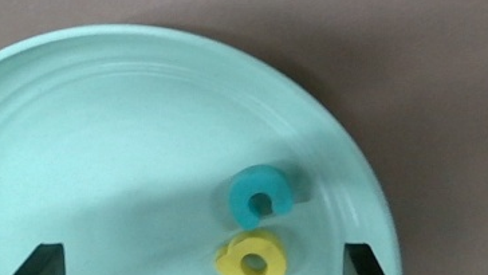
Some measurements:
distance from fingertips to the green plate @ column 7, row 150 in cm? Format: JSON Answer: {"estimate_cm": 9.4}
